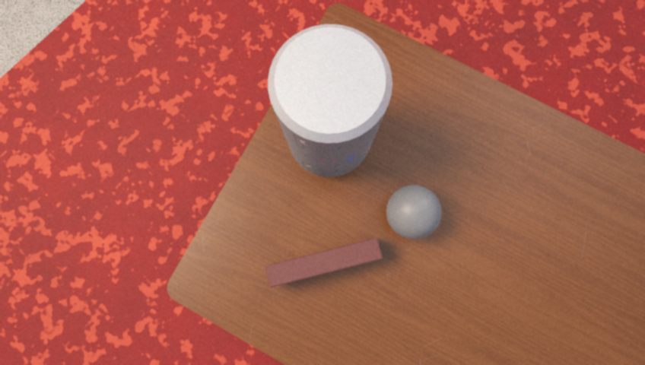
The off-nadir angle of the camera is 8°.
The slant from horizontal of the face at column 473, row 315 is 0°.
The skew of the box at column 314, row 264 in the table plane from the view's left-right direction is 14°.
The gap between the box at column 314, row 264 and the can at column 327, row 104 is 53 mm.
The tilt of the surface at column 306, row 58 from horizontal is 0°.
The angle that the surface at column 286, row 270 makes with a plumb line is 90°.
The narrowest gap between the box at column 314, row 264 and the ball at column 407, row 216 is 14 mm.
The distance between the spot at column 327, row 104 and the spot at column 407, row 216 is 114 mm.
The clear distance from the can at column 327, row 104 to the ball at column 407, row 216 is 34 mm.
